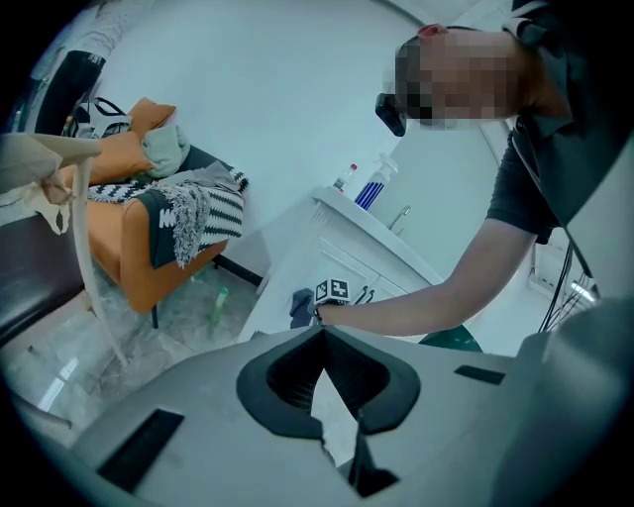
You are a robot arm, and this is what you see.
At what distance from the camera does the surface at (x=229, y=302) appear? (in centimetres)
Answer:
78.6cm from the camera.
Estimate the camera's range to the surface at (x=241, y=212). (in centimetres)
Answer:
Depth: 69.3cm.
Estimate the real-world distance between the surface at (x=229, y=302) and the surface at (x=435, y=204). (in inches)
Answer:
Straight line: 69.1in.
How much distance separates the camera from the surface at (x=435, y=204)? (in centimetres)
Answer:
Approximately 110.2cm.
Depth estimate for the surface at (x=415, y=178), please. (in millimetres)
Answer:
I'd say 1006mm.
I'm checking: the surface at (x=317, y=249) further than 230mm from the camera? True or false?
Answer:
true
